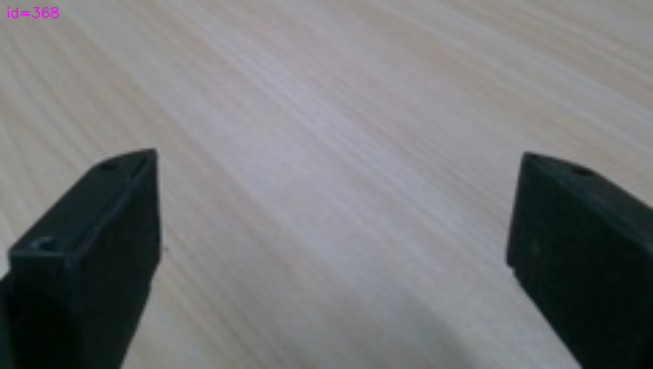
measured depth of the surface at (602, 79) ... 17 centimeters
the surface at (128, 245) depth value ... 8 centimeters
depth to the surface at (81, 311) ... 6 centimeters
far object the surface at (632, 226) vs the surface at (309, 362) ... the surface at (309, 362)
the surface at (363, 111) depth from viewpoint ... 16 centimeters
